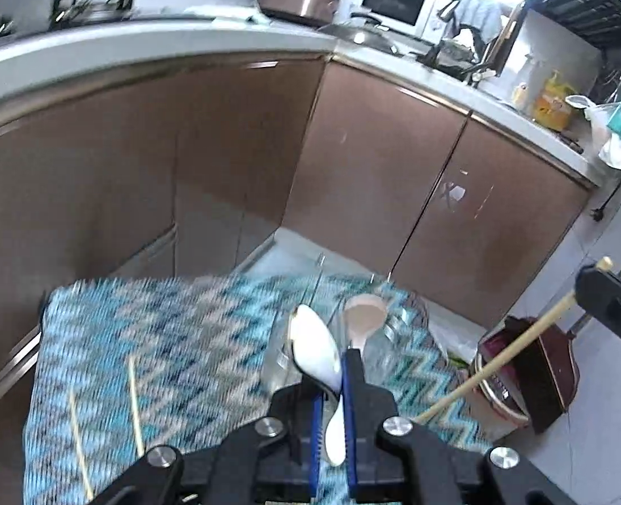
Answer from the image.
Verify: pixel (299, 455) has smaller depth from the camera than pixel (250, 346). Answer yes or no.
Answer:
yes
How far from the camera would you say pixel (412, 281) is?
Answer:
approx. 1.207 m
Distance of pixel (529, 180) from the lens?
Answer:
approx. 0.858 m
pixel (519, 283) further from lens than pixel (524, 379)
Answer yes or no.
Answer:
yes
Range to pixel (267, 366)?
Answer:
approx. 0.384 m
How far is pixel (519, 283) located from pixel (267, 366)?
Answer:
approx. 1.000 m
I'm wondering how far pixel (524, 379) is from pixel (529, 180).
Answer:
approx. 0.565 m
